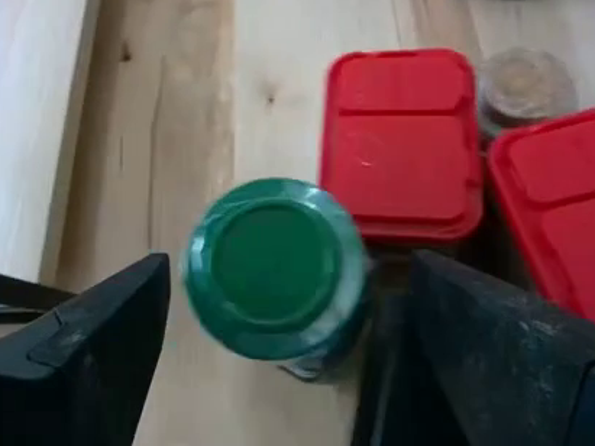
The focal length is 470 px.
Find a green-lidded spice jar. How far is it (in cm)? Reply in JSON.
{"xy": [275, 270], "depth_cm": 9.9}
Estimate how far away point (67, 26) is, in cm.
25.3
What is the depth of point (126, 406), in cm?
7.7
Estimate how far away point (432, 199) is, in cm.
13.5
